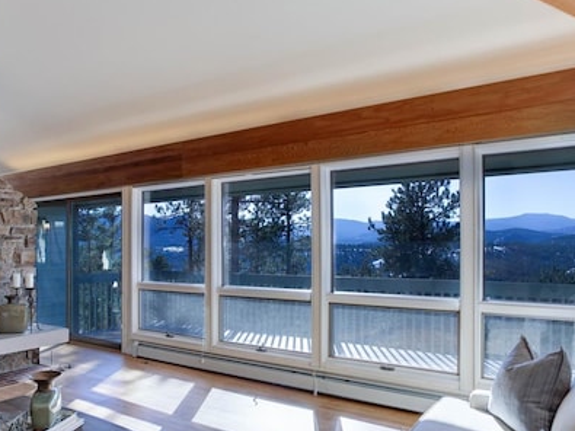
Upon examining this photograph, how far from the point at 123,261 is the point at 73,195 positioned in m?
1.30

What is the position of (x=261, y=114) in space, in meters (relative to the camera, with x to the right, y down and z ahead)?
(-0.27, -0.97, 4.43)

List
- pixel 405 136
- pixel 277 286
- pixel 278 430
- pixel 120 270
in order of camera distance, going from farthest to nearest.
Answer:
pixel 120 270 > pixel 277 286 > pixel 405 136 > pixel 278 430

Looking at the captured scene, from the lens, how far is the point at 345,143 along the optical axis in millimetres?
3958

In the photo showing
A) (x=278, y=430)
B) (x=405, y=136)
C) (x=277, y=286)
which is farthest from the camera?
(x=277, y=286)

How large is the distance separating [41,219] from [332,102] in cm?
456

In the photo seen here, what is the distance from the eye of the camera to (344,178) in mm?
4195

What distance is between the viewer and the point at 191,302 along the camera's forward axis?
493cm

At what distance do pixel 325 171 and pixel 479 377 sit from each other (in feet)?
6.81

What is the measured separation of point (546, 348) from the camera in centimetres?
336

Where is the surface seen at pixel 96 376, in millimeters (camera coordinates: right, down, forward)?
(-1907, 1605, 4240)

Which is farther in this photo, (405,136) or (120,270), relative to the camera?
(120,270)

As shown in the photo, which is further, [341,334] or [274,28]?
[341,334]

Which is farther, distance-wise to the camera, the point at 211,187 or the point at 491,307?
the point at 211,187

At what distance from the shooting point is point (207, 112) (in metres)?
4.59

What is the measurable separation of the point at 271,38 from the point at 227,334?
286 cm

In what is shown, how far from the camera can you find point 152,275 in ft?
17.4

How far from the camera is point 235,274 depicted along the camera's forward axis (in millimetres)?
4713

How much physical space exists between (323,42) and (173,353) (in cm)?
346

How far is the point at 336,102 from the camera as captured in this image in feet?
13.4

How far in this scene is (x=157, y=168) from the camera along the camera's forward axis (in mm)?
4987

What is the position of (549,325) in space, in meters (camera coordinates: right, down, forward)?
(1.81, 0.78, 3.35)

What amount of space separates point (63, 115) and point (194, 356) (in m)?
3.13
